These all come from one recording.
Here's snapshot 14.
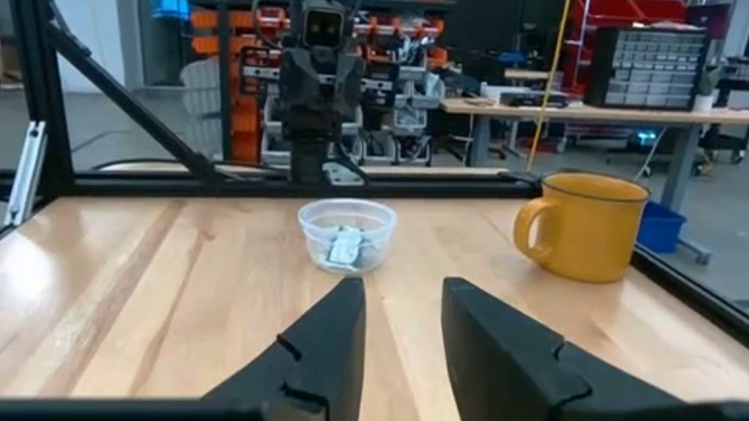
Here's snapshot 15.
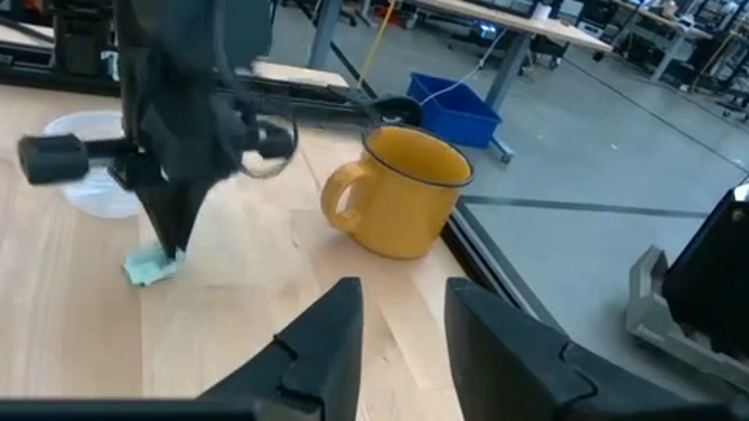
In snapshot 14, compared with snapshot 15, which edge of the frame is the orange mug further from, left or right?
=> Left.
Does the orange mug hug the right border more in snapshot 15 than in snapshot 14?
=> No.
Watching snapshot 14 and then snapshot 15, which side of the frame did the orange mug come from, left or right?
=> Right.
